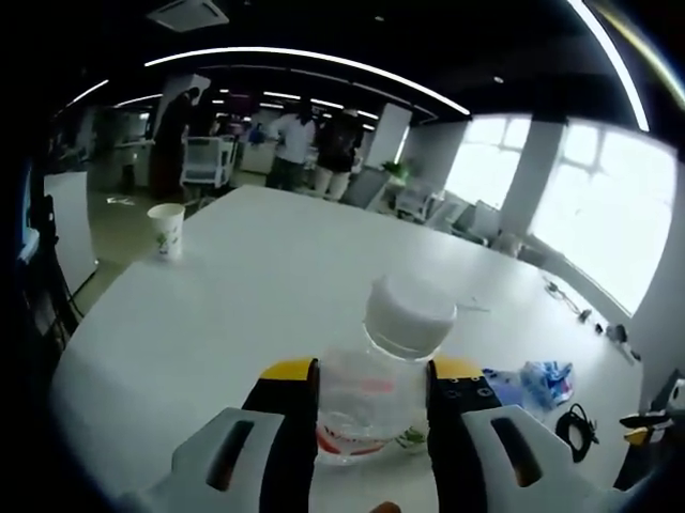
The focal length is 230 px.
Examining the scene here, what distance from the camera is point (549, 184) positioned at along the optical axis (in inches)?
77.47

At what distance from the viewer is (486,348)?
34.1 centimetres

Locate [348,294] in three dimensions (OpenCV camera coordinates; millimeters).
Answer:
(-26, 51, 374)

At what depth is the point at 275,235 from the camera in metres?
0.479

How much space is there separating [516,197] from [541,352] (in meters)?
2.925

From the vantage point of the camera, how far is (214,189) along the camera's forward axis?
1.964 metres

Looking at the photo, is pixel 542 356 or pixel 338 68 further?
pixel 338 68

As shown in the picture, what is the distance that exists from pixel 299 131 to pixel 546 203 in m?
3.022

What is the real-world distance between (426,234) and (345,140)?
1870 millimetres

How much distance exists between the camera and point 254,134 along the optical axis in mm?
3833

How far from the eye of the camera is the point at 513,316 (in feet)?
1.596

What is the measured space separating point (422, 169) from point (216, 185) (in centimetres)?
458.7

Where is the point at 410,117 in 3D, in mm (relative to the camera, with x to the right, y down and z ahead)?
(1171, -3696, 4775)

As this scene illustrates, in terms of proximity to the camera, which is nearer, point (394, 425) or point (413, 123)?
point (394, 425)

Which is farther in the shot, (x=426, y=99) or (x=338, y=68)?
(x=426, y=99)

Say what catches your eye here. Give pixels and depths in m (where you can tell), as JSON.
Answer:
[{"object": "bottle", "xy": [387, 374], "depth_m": 0.086}, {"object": "paper cup", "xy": [166, 230]}]

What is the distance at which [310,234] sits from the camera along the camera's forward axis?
1.777 ft

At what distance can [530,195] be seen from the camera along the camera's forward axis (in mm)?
2265
